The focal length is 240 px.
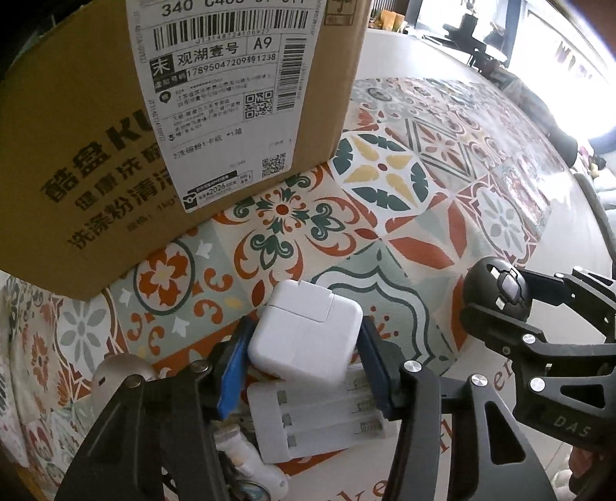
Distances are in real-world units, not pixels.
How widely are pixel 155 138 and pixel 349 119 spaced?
0.185m

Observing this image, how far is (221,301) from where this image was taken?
0.438 ft

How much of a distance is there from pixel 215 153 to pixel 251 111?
0.028m

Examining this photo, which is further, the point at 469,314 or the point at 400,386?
the point at 469,314

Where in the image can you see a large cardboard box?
(96, 154)

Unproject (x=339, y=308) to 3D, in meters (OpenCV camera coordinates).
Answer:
(0.015, 0.021, 0.102)

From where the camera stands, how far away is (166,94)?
61 millimetres

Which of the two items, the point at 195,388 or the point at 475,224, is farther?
the point at 475,224

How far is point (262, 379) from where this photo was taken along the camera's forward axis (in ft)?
0.392

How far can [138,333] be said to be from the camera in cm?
12.2

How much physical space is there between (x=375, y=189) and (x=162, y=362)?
0.624 ft

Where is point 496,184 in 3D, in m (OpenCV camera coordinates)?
(0.211, -0.085, 0.188)

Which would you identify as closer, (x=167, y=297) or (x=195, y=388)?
(x=195, y=388)

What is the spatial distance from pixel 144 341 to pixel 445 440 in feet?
0.697

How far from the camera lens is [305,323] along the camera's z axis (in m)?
0.098

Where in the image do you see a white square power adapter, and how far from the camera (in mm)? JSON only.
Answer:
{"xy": [308, 339], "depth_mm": 94}

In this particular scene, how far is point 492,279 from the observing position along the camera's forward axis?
10.7 cm

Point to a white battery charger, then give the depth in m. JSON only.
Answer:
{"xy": [320, 420], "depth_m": 0.107}

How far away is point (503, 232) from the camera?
6.53 inches

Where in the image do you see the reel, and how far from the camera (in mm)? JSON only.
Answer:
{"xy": [497, 293], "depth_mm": 102}

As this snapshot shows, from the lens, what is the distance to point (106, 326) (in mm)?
120
